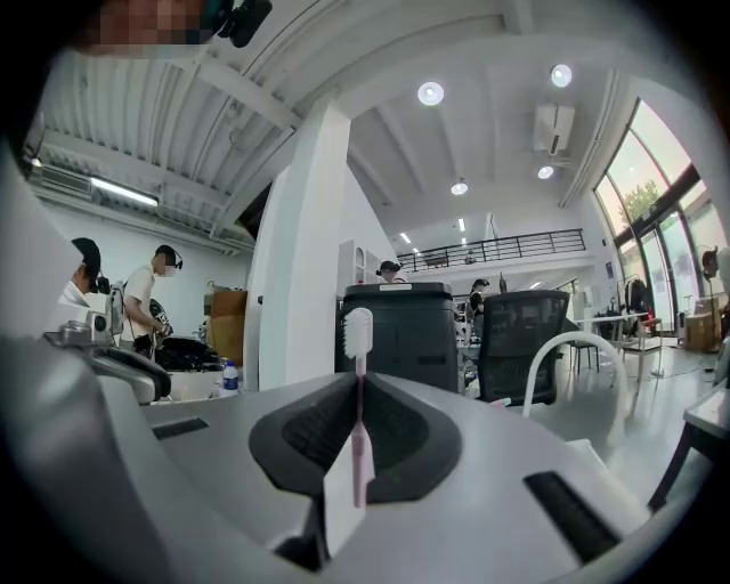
the slim pink toothbrush located at (359, 394) depth (from camera) (meters) = 0.10
3D distance between the surface at (405, 362) and the slim pink toothbrush located at (359, 394) (meters) = 0.64
viewer distance to the surface at (405, 362) (meters) = 0.67
larger camera distance the surface at (289, 375) or the surface at (471, 261) = surface at (471, 261)
line length the surface at (471, 261) to the surface at (366, 302) (meters) = 5.76
Euclidean distance the surface at (289, 375) to the surface at (464, 204) (meters) = 6.54
